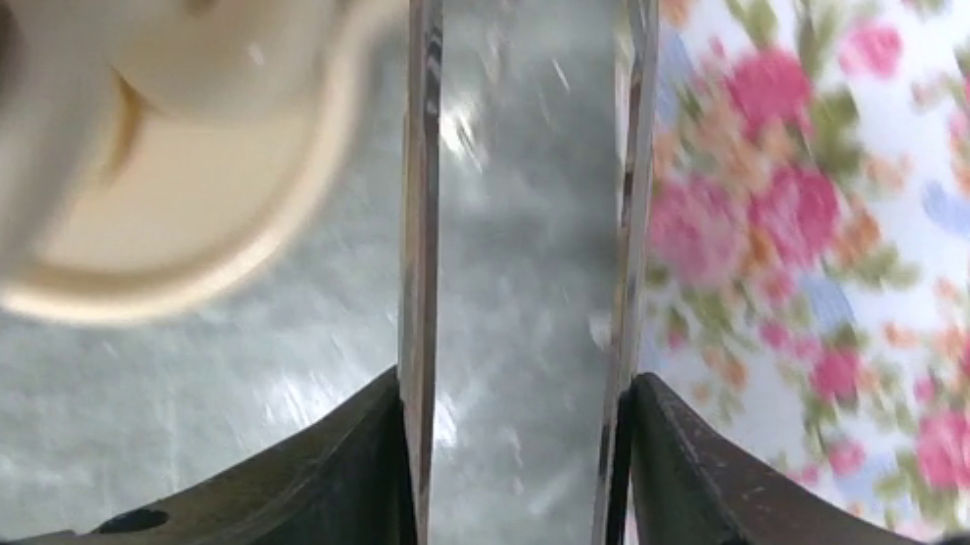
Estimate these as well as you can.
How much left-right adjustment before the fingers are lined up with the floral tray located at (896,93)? 111 mm right
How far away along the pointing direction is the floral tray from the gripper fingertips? 120 mm
